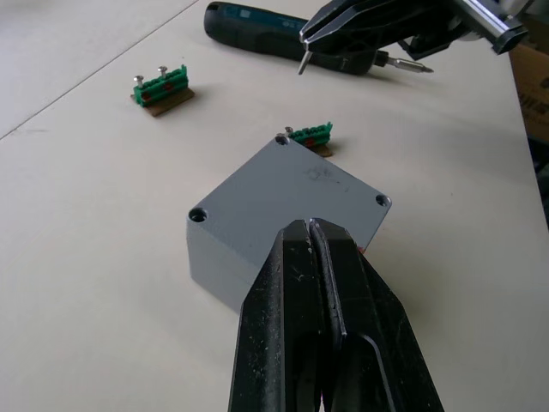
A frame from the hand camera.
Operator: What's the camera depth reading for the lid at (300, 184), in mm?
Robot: approximately 170 mm
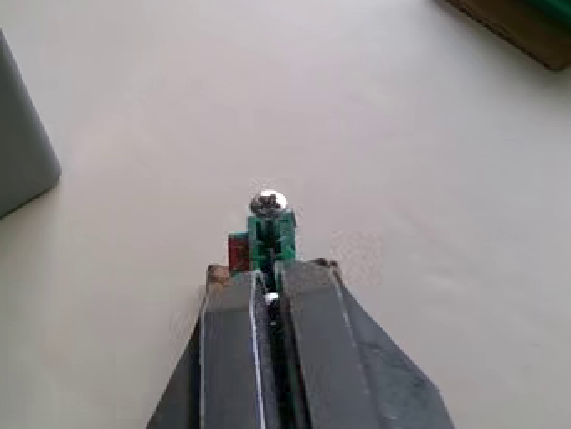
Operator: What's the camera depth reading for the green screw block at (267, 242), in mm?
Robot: approximately 116 mm
